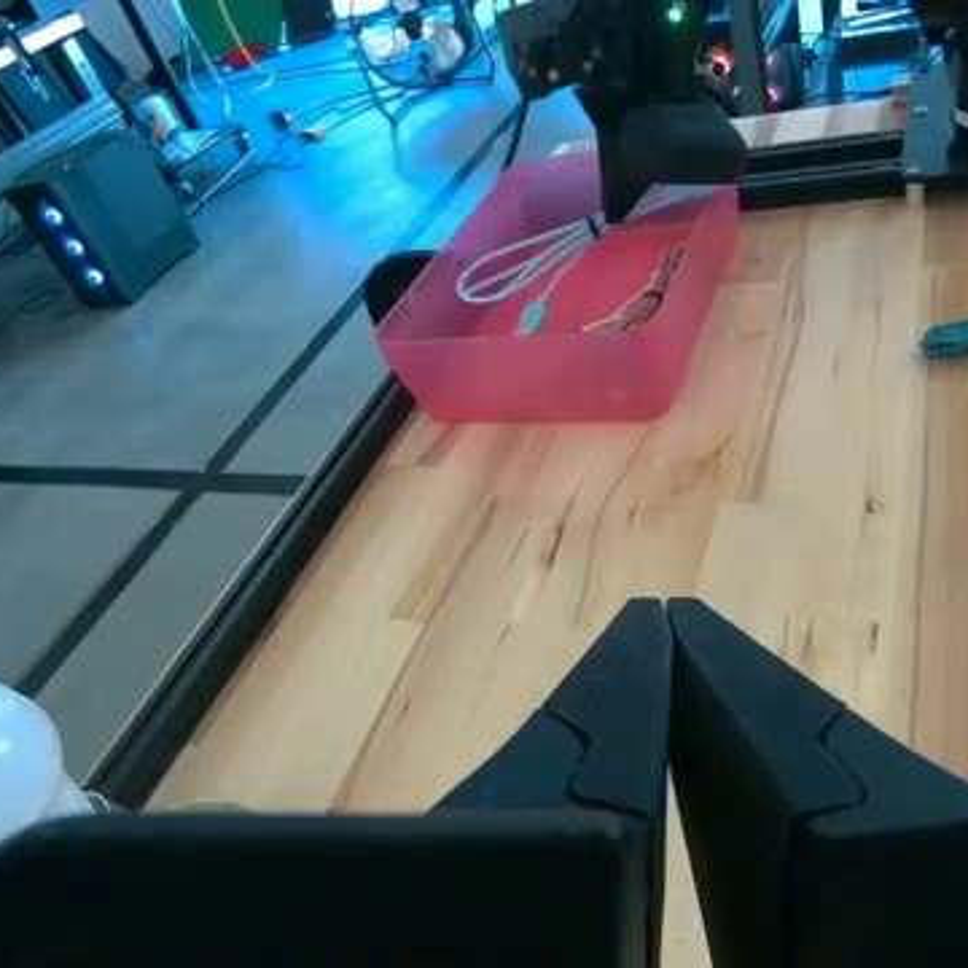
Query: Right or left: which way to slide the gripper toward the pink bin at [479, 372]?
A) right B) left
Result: B)
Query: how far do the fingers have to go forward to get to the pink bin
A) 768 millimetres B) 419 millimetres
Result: B)
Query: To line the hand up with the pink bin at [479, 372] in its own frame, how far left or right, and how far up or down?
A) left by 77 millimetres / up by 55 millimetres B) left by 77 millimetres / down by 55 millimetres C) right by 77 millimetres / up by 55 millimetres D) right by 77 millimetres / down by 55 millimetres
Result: B)
